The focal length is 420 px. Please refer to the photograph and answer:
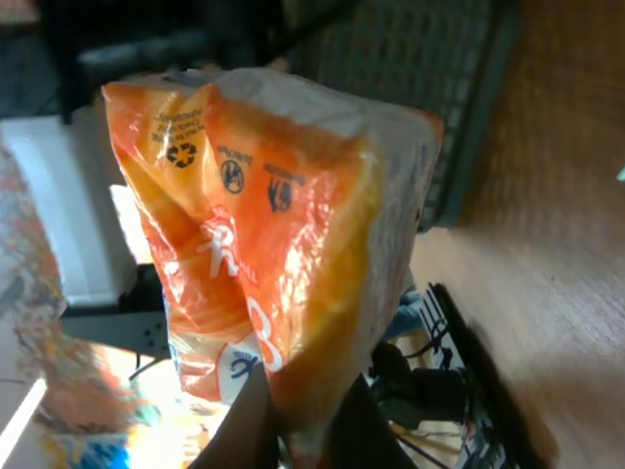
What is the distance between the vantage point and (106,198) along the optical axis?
36.0 centimetres

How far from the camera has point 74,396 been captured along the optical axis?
11.780 ft

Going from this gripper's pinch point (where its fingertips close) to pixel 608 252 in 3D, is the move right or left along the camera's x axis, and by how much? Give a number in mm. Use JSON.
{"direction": "right", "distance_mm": 259}

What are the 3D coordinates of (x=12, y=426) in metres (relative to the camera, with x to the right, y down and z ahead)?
(-2.432, 1.557, 3.321)

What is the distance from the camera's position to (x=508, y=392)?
1.617 ft

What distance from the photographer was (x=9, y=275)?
298.4 cm

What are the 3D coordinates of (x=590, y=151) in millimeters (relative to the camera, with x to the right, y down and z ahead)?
(260, -78, 400)

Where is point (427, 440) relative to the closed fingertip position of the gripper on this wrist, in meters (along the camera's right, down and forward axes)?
(0.153, 0.234, 0.458)

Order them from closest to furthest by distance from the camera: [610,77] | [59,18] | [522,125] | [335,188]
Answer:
[335,188]
[59,18]
[610,77]
[522,125]

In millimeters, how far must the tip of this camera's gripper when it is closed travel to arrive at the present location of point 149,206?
58

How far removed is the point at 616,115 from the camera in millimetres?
375

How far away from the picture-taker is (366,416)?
0.068 meters

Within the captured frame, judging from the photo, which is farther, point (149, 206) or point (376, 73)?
point (376, 73)

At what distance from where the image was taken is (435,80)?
0.553m

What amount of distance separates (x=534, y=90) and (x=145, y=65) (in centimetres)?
42.6

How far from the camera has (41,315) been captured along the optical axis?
3.207 m

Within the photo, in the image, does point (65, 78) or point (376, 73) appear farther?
point (376, 73)

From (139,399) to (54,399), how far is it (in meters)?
0.750

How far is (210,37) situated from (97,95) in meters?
0.113

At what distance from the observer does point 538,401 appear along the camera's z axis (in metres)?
0.443

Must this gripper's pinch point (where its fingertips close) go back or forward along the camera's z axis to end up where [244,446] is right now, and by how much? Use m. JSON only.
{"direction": "back", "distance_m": 0.035}

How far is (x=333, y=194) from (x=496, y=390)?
0.539m

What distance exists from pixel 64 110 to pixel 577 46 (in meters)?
0.478

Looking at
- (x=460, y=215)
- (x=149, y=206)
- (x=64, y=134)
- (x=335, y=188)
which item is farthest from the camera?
(x=460, y=215)

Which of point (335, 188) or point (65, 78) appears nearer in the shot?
point (335, 188)

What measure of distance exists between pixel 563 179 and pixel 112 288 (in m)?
0.457

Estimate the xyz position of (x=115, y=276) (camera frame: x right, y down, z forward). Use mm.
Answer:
(-183, 39, 386)
